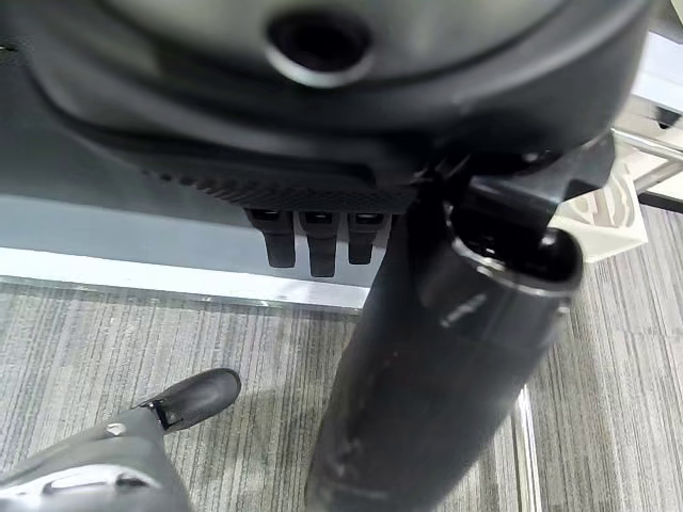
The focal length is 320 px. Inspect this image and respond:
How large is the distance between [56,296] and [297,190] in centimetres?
67.0

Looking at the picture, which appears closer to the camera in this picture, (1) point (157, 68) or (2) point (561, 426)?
(1) point (157, 68)

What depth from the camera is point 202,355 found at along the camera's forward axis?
55.6 centimetres

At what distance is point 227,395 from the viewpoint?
495mm

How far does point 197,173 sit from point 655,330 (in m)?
1.05

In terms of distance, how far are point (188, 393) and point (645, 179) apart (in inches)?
40.00

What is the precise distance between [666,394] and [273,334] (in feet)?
2.90

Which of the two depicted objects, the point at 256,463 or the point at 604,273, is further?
the point at 604,273

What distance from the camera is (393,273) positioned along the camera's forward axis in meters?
0.07

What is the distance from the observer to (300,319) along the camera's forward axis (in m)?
0.61

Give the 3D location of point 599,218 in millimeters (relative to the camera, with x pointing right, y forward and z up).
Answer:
(494, 656, 105)

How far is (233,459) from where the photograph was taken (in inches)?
20.60

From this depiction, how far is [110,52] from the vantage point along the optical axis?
46 mm

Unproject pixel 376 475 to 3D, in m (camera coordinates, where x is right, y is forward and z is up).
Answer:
(0.005, 0.077, -0.049)

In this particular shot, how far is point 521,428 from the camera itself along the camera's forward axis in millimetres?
478

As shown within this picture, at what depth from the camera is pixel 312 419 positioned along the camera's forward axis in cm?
56.3

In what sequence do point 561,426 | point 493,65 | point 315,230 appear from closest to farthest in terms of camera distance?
point 493,65 < point 315,230 < point 561,426
